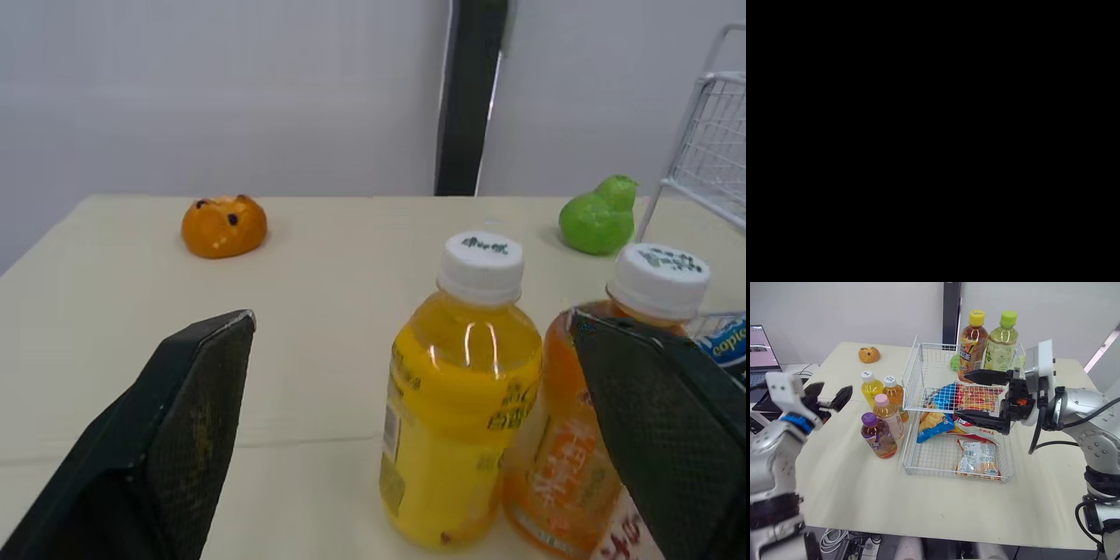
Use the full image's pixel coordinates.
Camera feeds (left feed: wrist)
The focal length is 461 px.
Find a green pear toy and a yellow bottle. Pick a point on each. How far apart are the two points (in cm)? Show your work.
Green pear toy: at (597, 215), depth ≈ 48.0 cm
Yellow bottle: at (460, 396), depth ≈ 16.7 cm
Gap across the image ≈ 23.0 cm
Depth gap = 48.0 − 16.7 = 31.3 cm
Distance = √(gap across the image² + depth gap²) = √(23.0² + 31.3²) = 38.8 cm
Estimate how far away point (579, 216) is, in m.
0.490
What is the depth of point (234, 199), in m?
0.472
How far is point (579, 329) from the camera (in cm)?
10.1
